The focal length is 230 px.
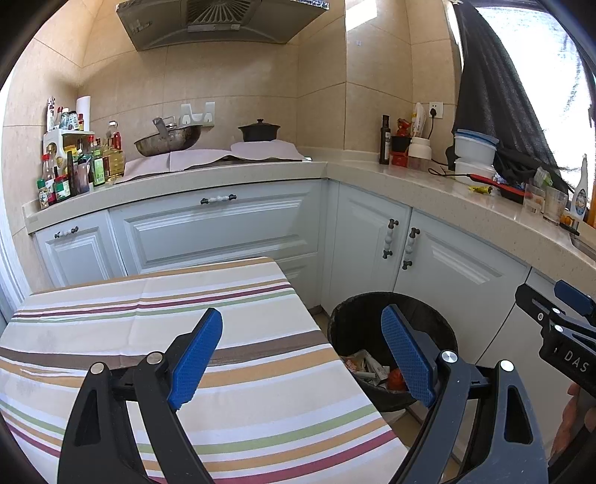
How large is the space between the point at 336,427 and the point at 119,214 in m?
0.788

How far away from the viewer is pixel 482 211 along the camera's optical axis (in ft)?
1.074

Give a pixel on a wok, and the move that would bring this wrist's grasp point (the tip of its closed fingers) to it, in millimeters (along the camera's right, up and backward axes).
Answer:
(168, 139), offset (-500, 450, -549)

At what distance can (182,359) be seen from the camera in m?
0.071

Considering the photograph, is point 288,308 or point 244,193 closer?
point 288,308

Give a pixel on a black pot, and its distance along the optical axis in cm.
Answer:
(259,132), 89.4 cm

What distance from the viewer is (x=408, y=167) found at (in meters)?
0.892

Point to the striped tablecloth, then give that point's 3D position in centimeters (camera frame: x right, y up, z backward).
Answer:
(149, 309), at (-26.7, -10.5, -32.8)

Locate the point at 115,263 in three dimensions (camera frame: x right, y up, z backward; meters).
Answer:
(-0.652, -0.048, -0.603)

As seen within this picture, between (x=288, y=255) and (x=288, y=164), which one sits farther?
(x=288, y=255)

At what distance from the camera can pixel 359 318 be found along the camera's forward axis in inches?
19.76

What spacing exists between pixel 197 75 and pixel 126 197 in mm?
836

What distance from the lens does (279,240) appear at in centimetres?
87.4

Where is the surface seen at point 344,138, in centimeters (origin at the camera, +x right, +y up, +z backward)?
(18.2, 47.0, -86.7)

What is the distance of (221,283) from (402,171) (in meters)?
0.668

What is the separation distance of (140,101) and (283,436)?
1.416 metres

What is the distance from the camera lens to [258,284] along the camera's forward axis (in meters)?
0.418

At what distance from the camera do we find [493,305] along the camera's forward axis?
1.141ft

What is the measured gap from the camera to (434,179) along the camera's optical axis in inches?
24.02

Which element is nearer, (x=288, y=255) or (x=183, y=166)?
(x=183, y=166)
